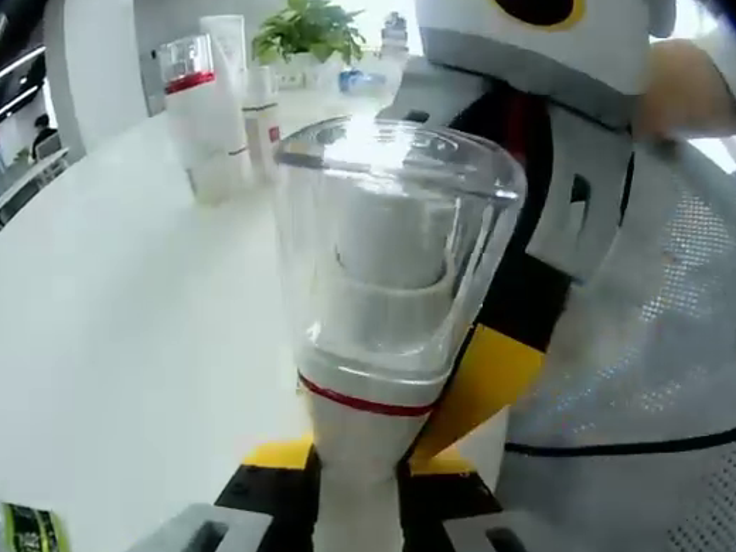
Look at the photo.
Q1. From the camera, how far is pixel (456, 416)? Give it in inches.
A1. about 2.9 inches

Q2. From where this photo was taken, how far away is pixel (306, 433)? Give it in inches.
A2. about 4.7 inches

Q3. depth of pixel (585, 269)
Give it in inches.
A3. about 2.7 inches

Q4. Which is at less depth: pixel (486, 446) or pixel (596, 200)?
A4. pixel (596, 200)

Q5. What's the depth of pixel (562, 113) in this frame? Give it in inches.
A5. about 2.9 inches

Q6. How far off is pixel (486, 446) from pixel (596, 200)? Give it in inches.
A6. about 4.5 inches

Q7. how far away is pixel (532, 77) from the camera in this shot
Give it in inches.
A7. about 2.7 inches

